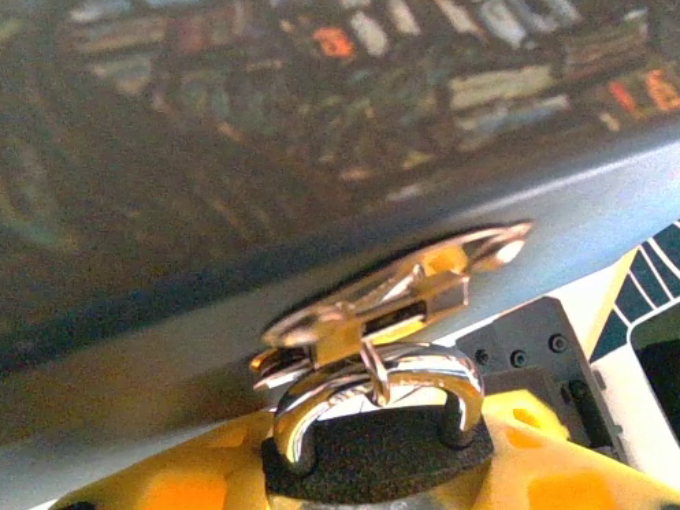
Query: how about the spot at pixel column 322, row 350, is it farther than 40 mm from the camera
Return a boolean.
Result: true
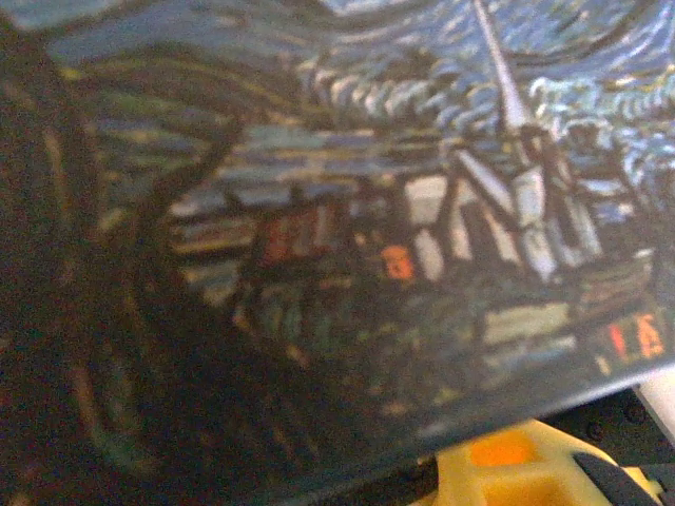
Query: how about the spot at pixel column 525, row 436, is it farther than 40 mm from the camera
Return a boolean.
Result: true
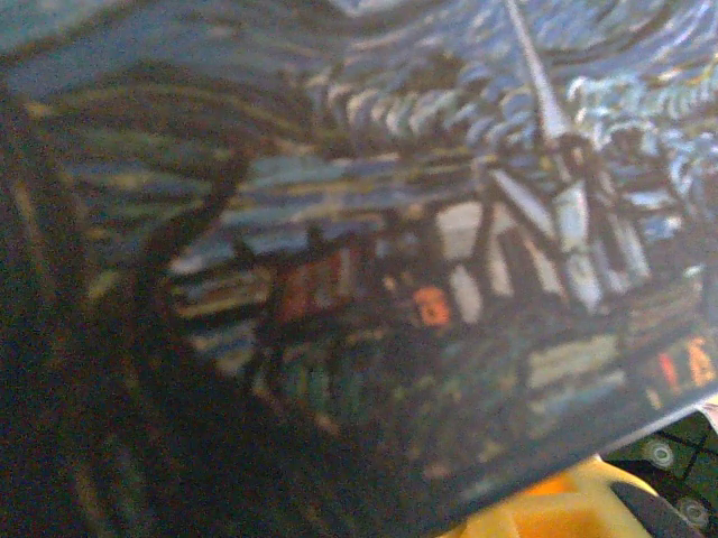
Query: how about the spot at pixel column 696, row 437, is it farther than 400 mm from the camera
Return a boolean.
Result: false
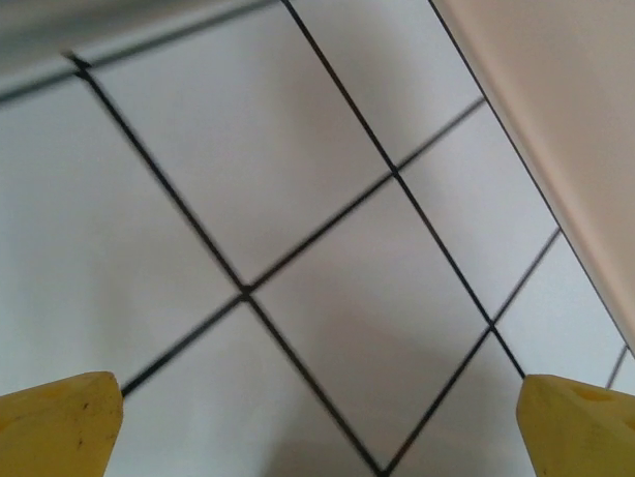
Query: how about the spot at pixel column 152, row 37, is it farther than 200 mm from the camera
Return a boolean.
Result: false
